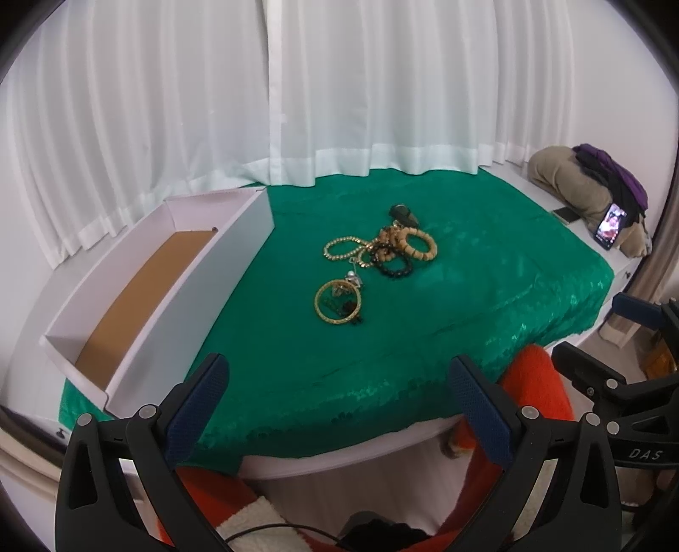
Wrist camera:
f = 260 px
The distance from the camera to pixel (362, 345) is 33.1 cm.
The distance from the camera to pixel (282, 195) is 70.0 cm.
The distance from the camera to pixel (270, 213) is 54.1 cm.
